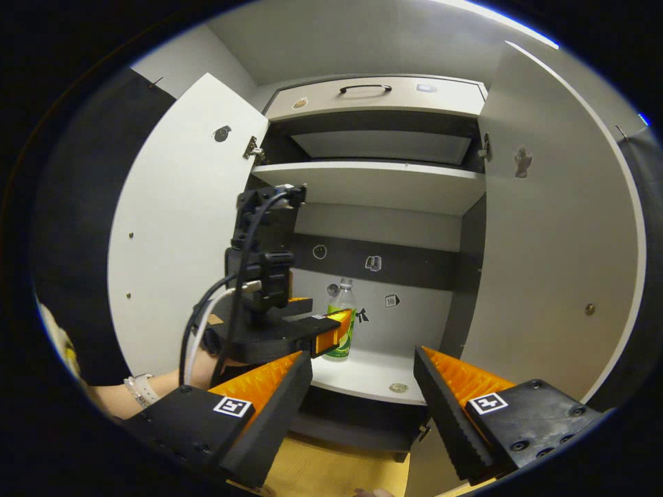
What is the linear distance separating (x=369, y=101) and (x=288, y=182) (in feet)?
0.929

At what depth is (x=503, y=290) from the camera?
0.190 m

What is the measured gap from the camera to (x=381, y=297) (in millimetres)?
567

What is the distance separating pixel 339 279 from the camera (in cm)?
61.1

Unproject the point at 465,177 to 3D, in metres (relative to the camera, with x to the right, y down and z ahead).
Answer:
(0.222, -0.139, 0.305)

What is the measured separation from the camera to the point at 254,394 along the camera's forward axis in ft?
0.275

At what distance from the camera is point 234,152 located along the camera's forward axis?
37.6cm

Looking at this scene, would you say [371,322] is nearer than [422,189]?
No

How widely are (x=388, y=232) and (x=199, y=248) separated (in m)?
0.456

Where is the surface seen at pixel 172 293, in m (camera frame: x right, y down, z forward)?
(-0.276, 0.083, 0.299)

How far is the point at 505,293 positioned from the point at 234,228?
1.560ft

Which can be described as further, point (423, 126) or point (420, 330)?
point (420, 330)

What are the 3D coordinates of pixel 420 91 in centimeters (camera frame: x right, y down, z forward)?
(17.5, -38.6, 32.8)

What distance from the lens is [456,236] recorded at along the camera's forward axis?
0.514 meters

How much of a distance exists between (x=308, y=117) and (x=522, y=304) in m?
0.542

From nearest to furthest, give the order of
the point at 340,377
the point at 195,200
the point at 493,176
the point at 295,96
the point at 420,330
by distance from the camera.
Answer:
the point at 493,176 < the point at 195,200 < the point at 340,377 < the point at 295,96 < the point at 420,330

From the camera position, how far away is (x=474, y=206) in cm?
40.9

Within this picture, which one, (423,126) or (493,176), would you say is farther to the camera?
(423,126)

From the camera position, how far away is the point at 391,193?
1.525 feet

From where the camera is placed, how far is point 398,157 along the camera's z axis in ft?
1.919

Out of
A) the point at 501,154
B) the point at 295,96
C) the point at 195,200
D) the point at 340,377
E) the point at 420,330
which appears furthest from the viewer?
the point at 420,330

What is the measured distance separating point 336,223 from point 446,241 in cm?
31.0

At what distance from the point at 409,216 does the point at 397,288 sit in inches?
8.75
